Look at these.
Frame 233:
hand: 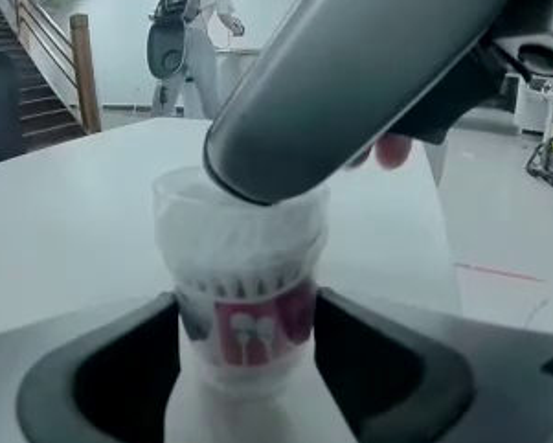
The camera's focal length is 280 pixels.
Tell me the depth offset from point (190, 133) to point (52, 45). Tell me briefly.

By about 169.1 cm.

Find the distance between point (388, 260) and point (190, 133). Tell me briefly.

Estimated: 43.5 cm.

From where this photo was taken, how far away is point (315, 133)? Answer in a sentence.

Its depth is about 7.1 cm.

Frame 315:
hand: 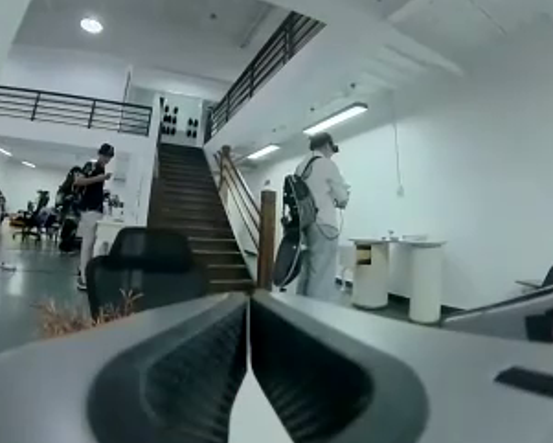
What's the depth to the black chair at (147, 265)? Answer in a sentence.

It's roughly 105.8 cm from the lens.

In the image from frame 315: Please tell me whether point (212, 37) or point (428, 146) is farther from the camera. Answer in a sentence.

Point (212, 37) is the more distant one.

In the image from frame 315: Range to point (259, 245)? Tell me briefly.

Roughly 332.0 cm.

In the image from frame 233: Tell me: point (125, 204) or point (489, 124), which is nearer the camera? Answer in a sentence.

Point (125, 204) is the nearer one.

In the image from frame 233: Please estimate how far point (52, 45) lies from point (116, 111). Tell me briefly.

154.5 cm

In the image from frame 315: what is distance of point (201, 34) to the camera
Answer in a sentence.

I'd estimate 519.6 cm.

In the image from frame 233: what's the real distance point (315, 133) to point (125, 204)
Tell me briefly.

About 23.8 cm.

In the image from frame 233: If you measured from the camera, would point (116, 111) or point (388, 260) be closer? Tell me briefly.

Should be point (388, 260).

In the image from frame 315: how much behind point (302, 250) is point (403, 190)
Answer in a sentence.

Point (403, 190) is 88.4 cm farther back.

